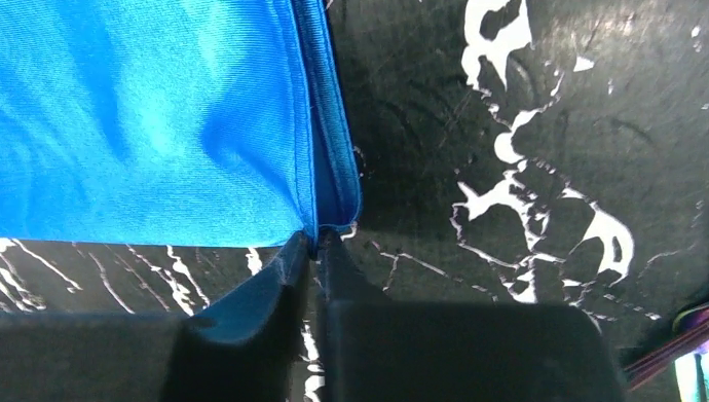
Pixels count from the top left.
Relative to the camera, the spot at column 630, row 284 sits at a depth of 5.7 inches.
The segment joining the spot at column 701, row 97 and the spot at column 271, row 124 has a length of 4.4 inches.
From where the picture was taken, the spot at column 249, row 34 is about 4.8 inches away.
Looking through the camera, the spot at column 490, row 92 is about 4.6 inches away.
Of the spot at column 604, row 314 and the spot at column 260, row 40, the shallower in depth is the spot at column 260, row 40.
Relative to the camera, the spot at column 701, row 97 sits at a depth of 4.2 inches.
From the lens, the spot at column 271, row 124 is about 5.4 inches away.
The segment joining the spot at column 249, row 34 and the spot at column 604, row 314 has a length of 5.8 inches.
